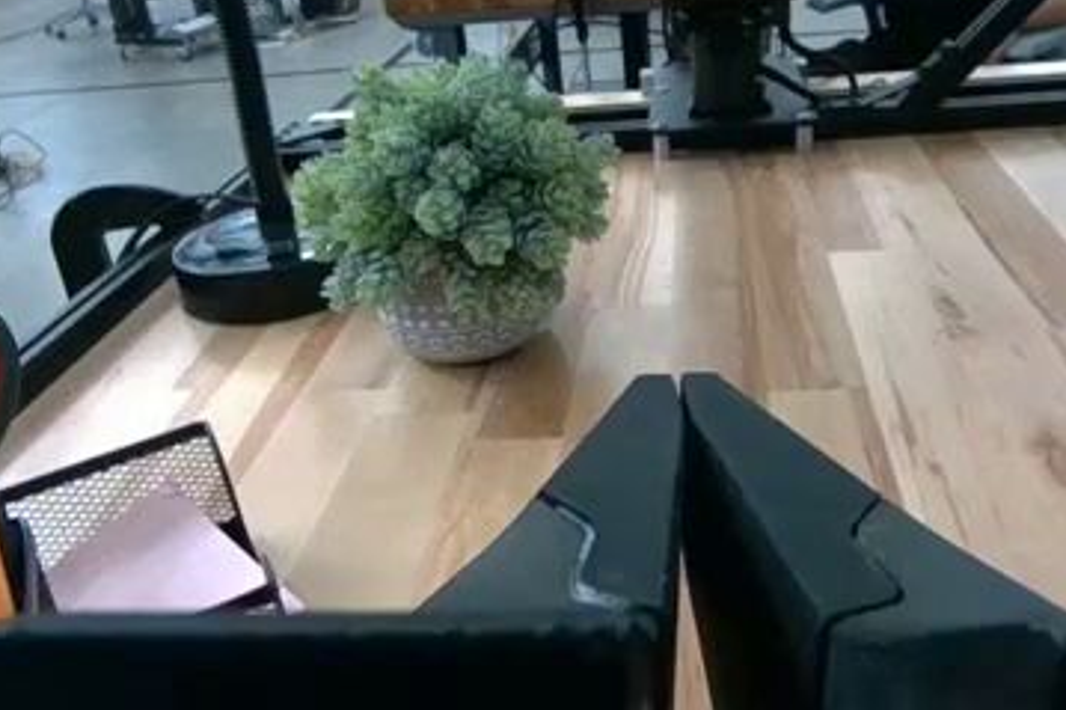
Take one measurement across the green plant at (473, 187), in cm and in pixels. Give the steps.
Physical size ≈ 13.9 cm
Opposite edges: (302, 172), (603, 200)
Apparent size = √((603 - 302)² + (200 - 172)²) = 302 px
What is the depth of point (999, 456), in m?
0.369
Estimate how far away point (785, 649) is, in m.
0.066
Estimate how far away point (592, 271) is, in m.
0.558
